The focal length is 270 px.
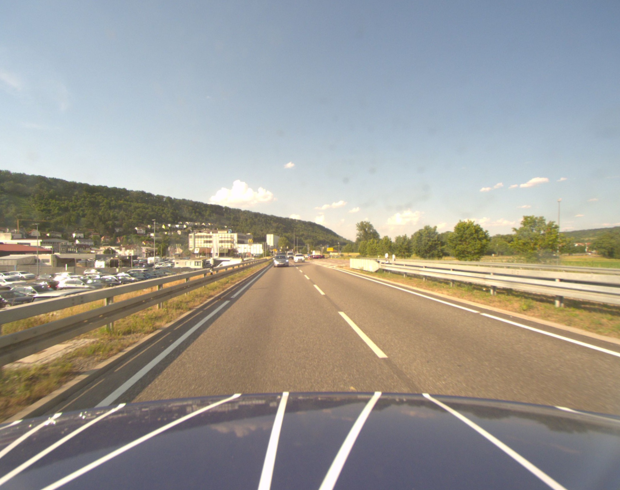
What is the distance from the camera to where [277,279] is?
16.6 metres

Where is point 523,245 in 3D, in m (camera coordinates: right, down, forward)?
(27.86, 0.12, 38.75)

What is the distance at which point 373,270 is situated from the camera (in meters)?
18.3

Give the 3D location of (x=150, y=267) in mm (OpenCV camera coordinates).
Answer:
(-27541, 3786, 44409)

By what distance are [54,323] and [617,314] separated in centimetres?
935

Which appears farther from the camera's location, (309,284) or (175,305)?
(309,284)

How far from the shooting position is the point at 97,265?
55.6 metres

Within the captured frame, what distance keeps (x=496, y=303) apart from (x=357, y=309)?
13.5ft

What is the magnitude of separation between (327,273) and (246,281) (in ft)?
29.7

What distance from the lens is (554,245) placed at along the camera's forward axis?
3758 centimetres

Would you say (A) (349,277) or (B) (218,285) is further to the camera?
(A) (349,277)

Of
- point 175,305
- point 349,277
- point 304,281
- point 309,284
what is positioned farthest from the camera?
point 349,277

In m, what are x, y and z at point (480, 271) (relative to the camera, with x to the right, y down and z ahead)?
(17.40, 2.80, 29.77)

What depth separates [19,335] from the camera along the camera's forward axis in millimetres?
2889

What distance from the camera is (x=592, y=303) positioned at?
5.81m

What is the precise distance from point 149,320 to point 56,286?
31.0 m

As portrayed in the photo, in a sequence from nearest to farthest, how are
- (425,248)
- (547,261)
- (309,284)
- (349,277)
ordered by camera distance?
(309,284)
(349,277)
(547,261)
(425,248)

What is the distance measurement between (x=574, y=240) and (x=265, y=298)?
147 ft

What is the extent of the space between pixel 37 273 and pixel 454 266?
76.4 metres

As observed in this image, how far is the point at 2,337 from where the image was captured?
2708mm

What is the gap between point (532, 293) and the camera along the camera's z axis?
7164mm

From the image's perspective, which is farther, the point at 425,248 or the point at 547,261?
the point at 425,248

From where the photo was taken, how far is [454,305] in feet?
30.0
